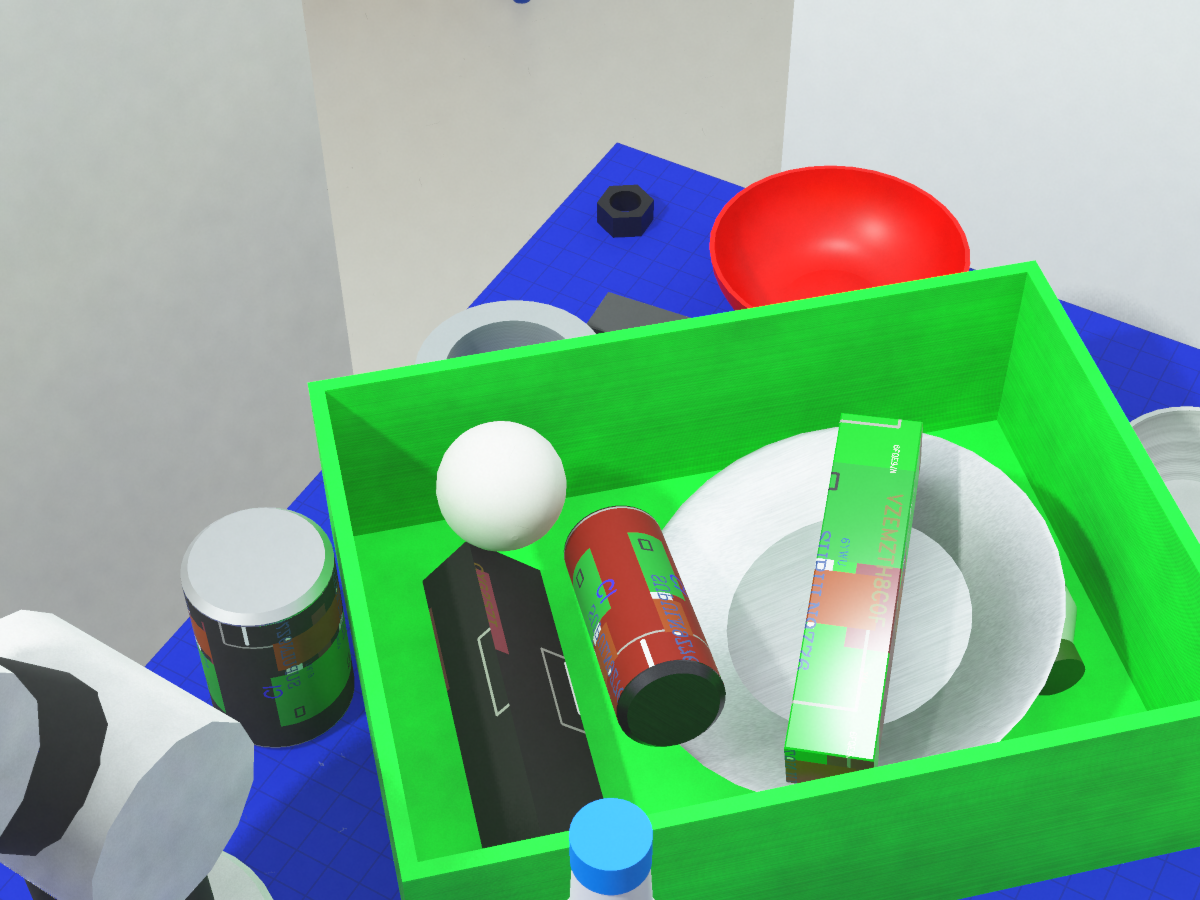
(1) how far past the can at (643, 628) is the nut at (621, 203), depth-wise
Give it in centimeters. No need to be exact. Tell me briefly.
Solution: About 35 cm further away.
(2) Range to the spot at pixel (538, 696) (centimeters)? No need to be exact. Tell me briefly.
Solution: Estimated at 97 cm.
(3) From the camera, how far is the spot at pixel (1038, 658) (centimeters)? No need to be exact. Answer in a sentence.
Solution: I'd say 96 cm.
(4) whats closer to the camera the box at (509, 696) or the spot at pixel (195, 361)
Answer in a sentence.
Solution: Pretty sure it's the box at (509, 696).
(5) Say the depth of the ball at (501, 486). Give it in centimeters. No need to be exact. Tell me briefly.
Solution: Looks like 97 cm.
